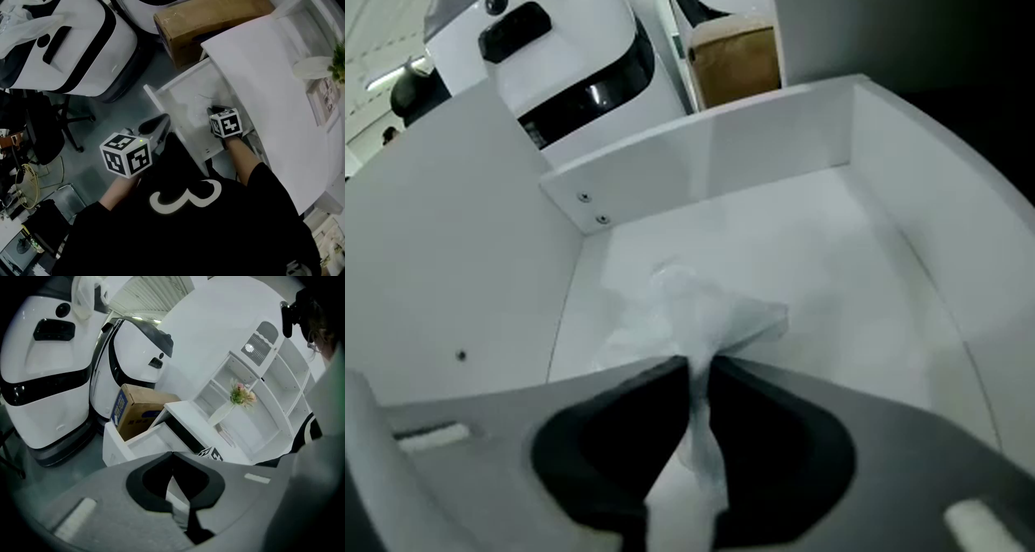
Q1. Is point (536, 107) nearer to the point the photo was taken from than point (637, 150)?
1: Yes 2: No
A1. 2

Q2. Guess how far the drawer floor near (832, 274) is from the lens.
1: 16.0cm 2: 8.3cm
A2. 1

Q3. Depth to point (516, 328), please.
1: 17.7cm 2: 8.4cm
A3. 1

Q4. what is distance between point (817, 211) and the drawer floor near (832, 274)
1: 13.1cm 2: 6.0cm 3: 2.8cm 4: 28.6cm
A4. 2

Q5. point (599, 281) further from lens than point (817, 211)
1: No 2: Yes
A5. 2

